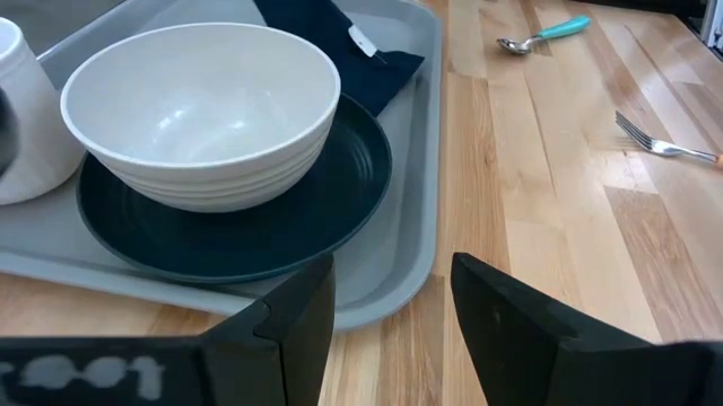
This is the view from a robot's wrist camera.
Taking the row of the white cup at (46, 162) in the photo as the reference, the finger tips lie below it.
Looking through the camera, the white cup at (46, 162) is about 0.23 m away.
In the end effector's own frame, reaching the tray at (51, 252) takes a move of 0.20 m left, 0.04 m down and 0.10 m forward.
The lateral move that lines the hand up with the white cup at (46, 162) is 0.21 m left.
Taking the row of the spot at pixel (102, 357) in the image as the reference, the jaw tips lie above it.
